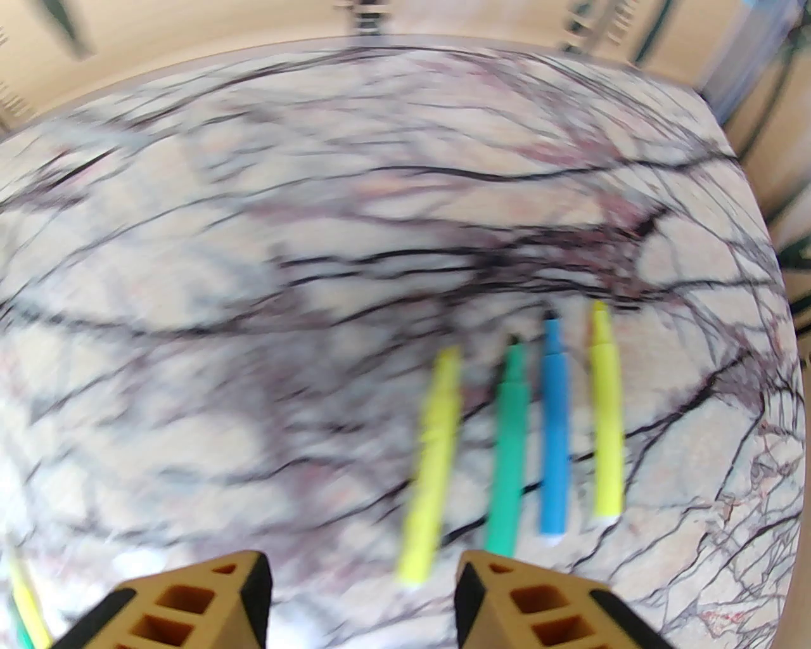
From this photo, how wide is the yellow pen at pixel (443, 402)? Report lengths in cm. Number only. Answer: 1.5
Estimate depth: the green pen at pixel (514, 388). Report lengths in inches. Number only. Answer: 7.7
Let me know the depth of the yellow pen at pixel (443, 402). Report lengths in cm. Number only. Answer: 19.7
